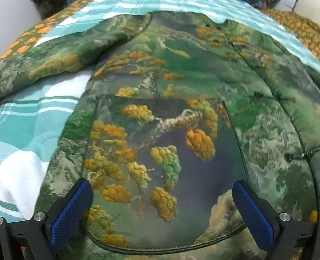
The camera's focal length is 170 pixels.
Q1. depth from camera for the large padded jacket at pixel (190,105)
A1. 17.1 centimeters

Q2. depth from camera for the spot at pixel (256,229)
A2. 6.8 centimeters

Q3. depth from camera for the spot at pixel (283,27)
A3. 82.5 centimeters

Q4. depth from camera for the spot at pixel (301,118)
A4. 16.6 centimeters

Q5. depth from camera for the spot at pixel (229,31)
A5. 36.5 centimeters

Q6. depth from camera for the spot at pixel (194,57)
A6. 23.5 centimeters

